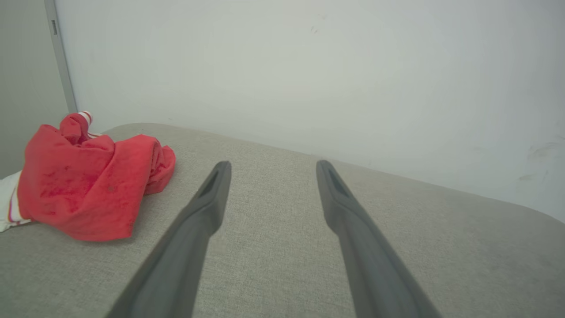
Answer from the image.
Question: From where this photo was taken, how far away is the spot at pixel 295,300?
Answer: 21 centimeters

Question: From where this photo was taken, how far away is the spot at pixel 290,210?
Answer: 31 centimeters

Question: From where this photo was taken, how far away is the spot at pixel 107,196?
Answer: 21 centimeters

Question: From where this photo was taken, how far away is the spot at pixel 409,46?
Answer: 52 centimeters

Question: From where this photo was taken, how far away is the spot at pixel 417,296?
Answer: 5 centimeters

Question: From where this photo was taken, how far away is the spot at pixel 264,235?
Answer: 27 centimeters

